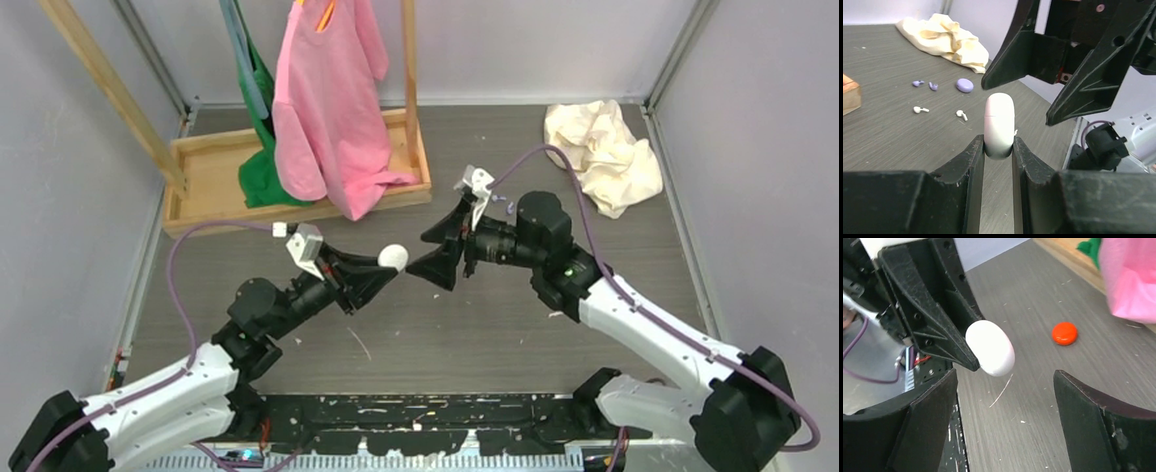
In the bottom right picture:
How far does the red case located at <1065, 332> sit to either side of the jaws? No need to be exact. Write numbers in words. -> right by eleven centimetres
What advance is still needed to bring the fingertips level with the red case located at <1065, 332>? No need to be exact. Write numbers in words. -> twenty centimetres
